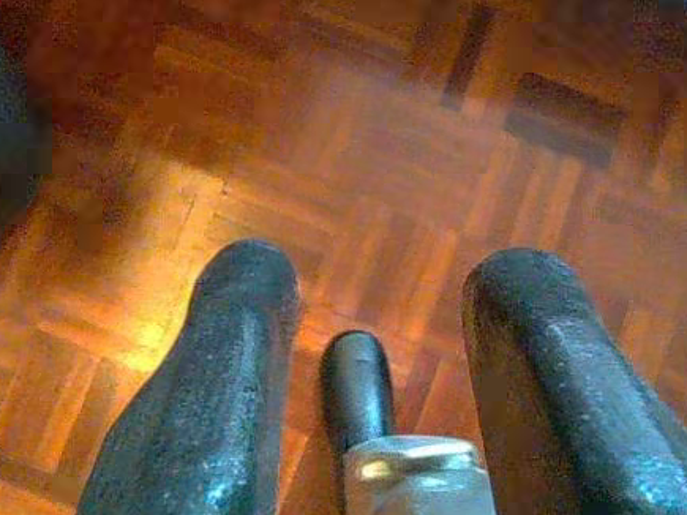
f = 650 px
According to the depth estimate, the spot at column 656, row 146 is 0.689 meters from the camera.
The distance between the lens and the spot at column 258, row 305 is 0.080 meters.
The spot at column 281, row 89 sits 0.658 meters from the camera.
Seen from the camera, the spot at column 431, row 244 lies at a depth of 0.659 meters.
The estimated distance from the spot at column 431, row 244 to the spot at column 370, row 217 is 0.069 meters.
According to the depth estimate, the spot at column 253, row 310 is 0.078 meters from the camera.
